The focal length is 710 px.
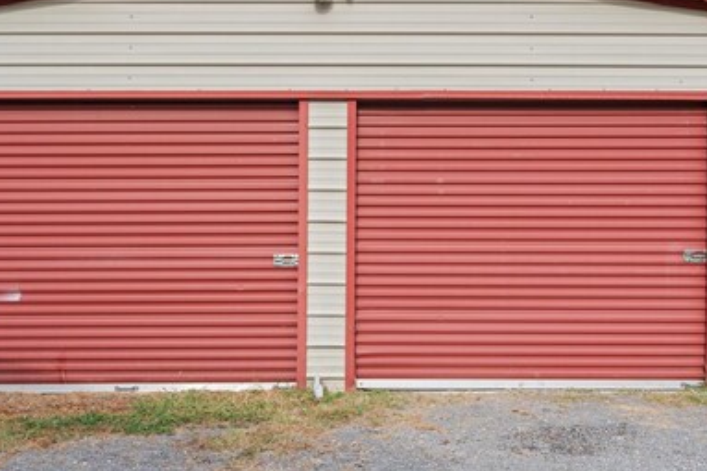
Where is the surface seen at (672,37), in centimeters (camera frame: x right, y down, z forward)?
(255, -157, 588)

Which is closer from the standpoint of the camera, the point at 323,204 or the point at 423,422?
the point at 423,422

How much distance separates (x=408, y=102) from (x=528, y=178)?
45.8 inches

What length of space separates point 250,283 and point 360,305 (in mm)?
918

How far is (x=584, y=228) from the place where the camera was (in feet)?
19.4

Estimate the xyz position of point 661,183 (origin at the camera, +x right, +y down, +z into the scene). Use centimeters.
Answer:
(251, -42, 593)

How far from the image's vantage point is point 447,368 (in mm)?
5797

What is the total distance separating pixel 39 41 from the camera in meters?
5.68

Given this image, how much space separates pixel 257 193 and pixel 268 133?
0.48 meters

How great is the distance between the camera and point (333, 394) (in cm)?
552

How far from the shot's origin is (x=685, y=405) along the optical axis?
525cm

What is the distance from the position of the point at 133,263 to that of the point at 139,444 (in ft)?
6.29

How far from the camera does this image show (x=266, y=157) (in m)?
5.80

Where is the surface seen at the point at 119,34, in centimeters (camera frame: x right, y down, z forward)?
(-186, -159, 570)

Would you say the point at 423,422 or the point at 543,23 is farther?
the point at 543,23

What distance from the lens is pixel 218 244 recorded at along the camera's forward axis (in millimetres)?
5768

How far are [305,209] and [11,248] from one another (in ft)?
7.85

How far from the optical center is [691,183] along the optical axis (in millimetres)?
5928

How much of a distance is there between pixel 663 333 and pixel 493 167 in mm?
1939

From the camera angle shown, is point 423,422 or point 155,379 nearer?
point 423,422

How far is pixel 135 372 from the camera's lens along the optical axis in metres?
5.66
